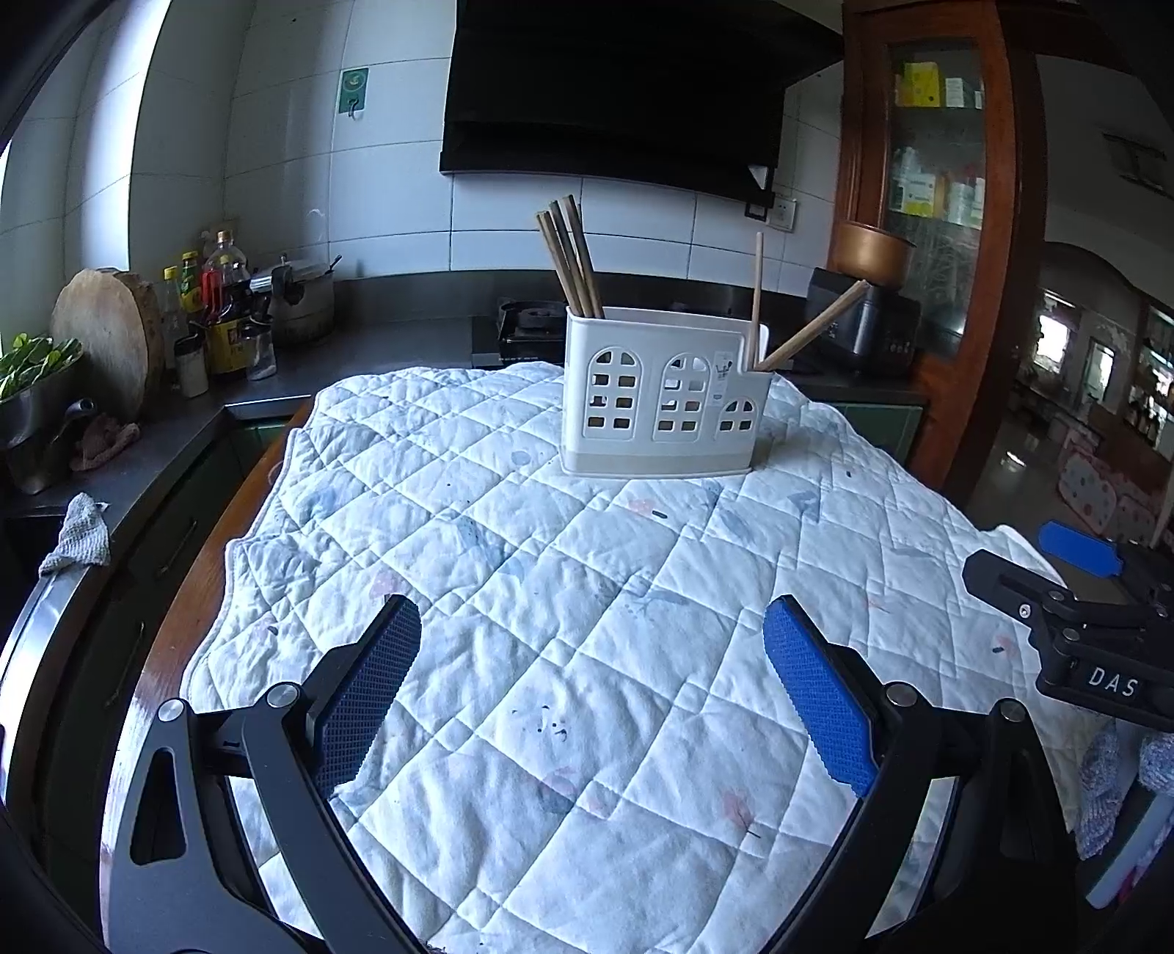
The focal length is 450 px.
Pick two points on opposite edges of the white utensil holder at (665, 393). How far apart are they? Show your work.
True span ≈ 15.9 cm
Edges: (663, 476), (672, 312)
Span in pixels = sqrt((672 - 663)^2 + (476 - 312)^2) = 164 px
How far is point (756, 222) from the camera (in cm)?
115.9
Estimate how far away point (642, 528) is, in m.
0.354
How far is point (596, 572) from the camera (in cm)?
30.7
